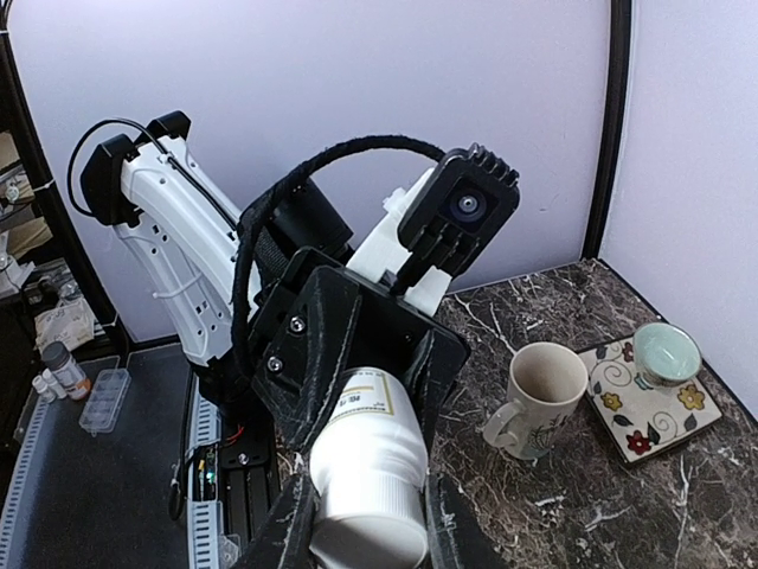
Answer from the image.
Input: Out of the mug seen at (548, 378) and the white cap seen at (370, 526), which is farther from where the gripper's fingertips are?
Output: The mug
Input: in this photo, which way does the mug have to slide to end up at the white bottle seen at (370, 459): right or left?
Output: Left
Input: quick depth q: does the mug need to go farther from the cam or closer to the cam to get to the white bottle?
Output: Closer
